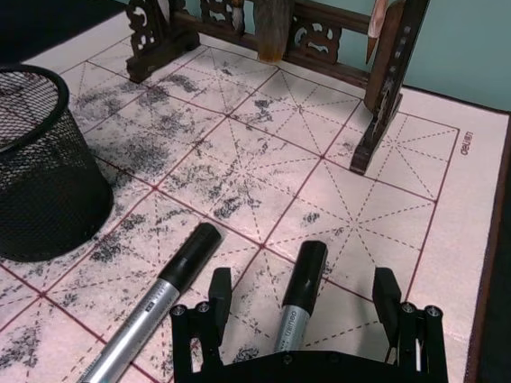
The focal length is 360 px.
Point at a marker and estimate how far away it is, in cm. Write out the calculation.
Location: (181, 270)
Opposite edges: (141, 300), (163, 317)
Size in the image = sqrt((163 - 141)^2 + (317 - 300)^2) = 28 px
Physical size: about 1.6 cm
Distance = focal length * physical size / size in the image = 360 * 1.6 / 28 = 20.6 cm
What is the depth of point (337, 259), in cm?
24.1
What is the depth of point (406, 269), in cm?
23.6
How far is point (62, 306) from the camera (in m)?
0.214
